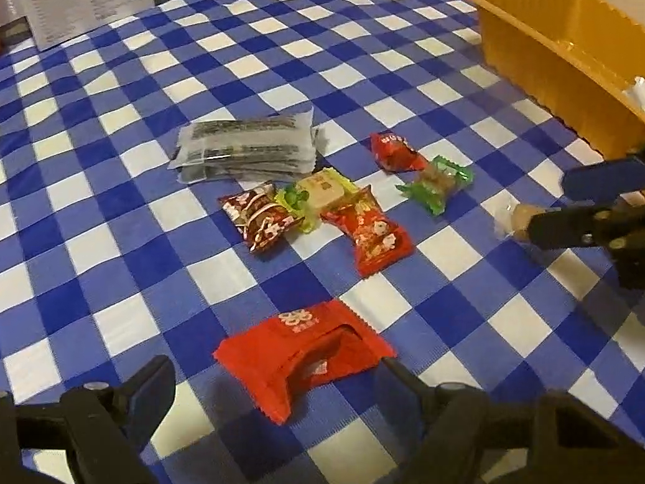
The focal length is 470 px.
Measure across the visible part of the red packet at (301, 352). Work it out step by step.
Physical size ~ 6.1 cm
Edge pixels: (244, 387), (359, 317)
Size in the image = sqrt((359 - 244)**2 + (387 - 317)**2) = 135 px
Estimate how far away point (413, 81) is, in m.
0.346
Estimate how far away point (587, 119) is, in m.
0.285
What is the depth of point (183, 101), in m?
0.337
